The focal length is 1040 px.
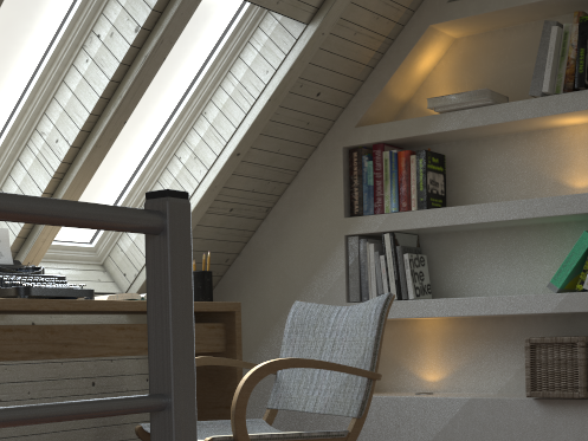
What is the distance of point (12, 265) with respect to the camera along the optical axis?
128 inches

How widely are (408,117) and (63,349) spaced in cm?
170

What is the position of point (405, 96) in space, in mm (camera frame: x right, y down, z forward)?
(422, -465, 4033)

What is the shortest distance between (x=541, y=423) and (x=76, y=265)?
1.78m

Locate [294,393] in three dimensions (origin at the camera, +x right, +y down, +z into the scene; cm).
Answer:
(0, 49, 295)

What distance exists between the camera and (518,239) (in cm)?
375

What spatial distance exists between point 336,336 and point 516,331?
3.55 feet

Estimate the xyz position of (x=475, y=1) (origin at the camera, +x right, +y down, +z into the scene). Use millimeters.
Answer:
(624, -746, 3706)

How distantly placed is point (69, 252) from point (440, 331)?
1418mm

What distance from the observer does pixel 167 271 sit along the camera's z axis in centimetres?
98

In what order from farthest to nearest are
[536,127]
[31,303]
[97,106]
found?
[536,127] > [97,106] > [31,303]

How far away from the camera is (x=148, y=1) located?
3.06 metres

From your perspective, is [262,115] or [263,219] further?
[263,219]

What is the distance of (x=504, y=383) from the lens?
373cm

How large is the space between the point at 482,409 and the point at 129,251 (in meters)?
1.43

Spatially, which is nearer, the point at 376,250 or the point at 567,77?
the point at 567,77

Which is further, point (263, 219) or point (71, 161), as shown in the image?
point (263, 219)

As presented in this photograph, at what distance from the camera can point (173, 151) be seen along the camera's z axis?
382 cm

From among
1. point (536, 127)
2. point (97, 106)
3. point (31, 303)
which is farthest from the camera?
point (536, 127)

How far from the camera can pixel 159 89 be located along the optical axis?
3686mm

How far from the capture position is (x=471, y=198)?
12.7 ft

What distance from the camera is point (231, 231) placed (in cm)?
409

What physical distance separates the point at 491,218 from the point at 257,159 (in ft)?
2.89
